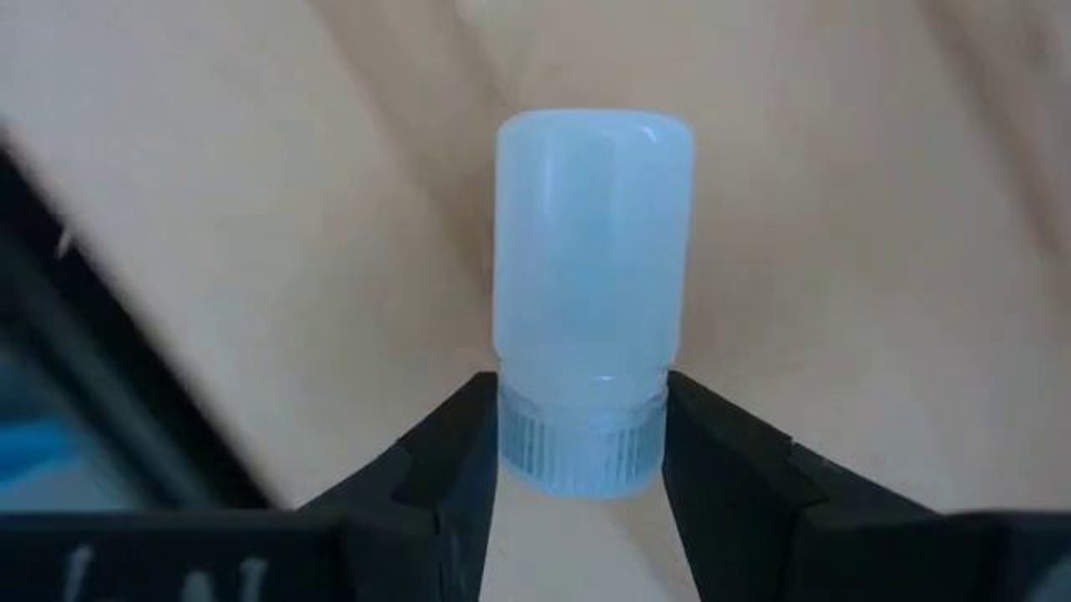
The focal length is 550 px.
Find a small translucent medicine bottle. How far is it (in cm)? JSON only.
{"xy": [596, 251], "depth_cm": 8.9}
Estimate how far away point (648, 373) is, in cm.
9.5
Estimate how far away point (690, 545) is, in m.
0.092
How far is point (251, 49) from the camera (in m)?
0.108
